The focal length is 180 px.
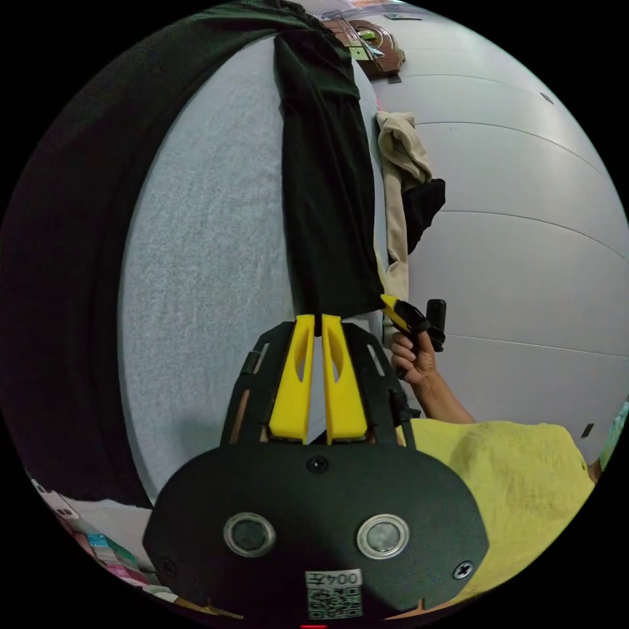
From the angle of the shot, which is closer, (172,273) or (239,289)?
(172,273)

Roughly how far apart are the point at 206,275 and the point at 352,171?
9.83 inches

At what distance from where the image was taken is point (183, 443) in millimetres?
100

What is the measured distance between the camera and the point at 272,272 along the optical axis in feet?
0.533

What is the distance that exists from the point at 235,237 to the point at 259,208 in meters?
0.038

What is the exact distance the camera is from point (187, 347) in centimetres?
10.7

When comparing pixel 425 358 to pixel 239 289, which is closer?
pixel 239 289

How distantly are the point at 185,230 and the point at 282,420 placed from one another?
12.7 cm

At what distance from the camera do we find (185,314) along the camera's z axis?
0.104 meters

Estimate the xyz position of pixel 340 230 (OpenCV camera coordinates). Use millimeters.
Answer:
(29, -121, 232)

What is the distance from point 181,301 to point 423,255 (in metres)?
0.892

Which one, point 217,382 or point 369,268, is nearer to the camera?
point 217,382

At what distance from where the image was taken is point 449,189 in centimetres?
57.4

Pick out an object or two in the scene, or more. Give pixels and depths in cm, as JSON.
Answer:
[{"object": "soft black fabric pants", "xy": [325, 189], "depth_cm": 19.8}, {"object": "pale blue-grey textured bedsheet", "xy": [203, 262], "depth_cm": 11.0}]

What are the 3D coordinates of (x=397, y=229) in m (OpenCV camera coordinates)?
(0.206, -0.237, 0.425)

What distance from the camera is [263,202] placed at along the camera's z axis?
0.463 ft

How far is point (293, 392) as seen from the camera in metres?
0.073

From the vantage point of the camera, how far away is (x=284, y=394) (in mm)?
72
